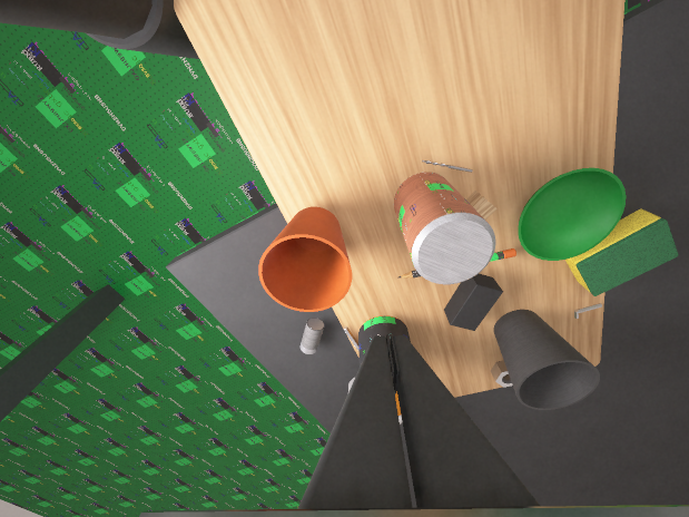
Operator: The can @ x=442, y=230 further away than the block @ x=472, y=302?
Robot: No
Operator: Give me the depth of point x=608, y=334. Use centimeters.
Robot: 44.5 cm
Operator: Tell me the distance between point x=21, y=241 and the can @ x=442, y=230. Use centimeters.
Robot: 194.4 cm
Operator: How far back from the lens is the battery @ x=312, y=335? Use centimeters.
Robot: 41.8 cm
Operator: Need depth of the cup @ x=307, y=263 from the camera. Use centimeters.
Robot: 35.3 cm
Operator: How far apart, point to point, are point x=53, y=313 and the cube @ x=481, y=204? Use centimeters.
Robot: 216.8 cm
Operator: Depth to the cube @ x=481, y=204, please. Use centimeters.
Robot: 31.9 cm
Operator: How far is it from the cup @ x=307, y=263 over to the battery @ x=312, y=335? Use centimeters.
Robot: 12.1 cm
